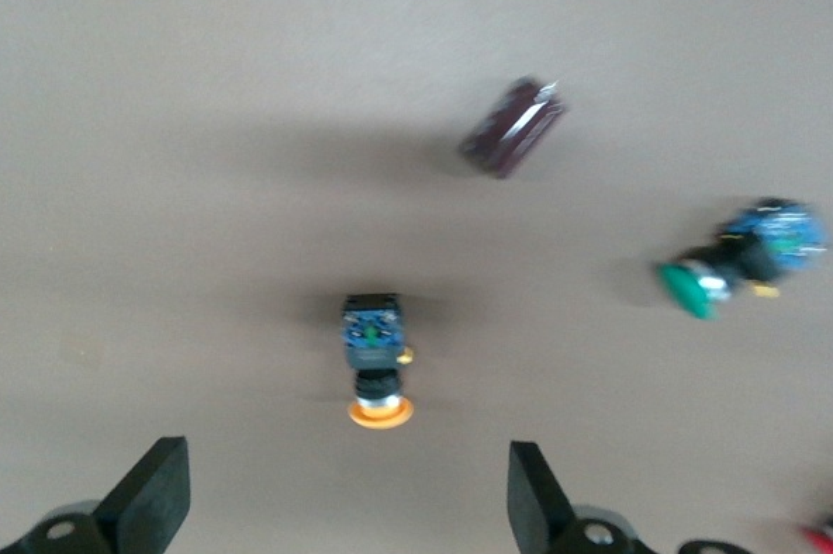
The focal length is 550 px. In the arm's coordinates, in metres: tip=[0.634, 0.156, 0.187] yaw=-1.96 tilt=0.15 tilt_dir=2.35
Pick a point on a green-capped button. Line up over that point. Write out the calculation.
Green-capped button: pixel (738, 258)
Going straight down, the gripper lands at: (385, 275)
Gap right in the picture ≈ 0.200 m
Gap up in the picture ≈ 0.018 m
Picture right, in the arm's axes = (cos(yaw), sin(yaw)) = (cos(-1.96), sin(-1.96)) = (-0.379, -0.925)
Picture up, in the arm's axes = (-sin(yaw), cos(yaw)) = (0.925, -0.379)
Move = gap right × picture right + gap up × picture up = 0.200 × (-0.379, -0.925) + 0.018 × (0.925, -0.379) = (-0.059, -0.192) m
Goal = tip + move = (0.634, 0.156) + (-0.059, -0.192) = (0.575, -0.036) m
Distance to move = √((-0.059)² + (-0.192)²) = 0.201 m
Lined up to begin with (within 0.02 m)? 0.201 ≥ 0.02, so no
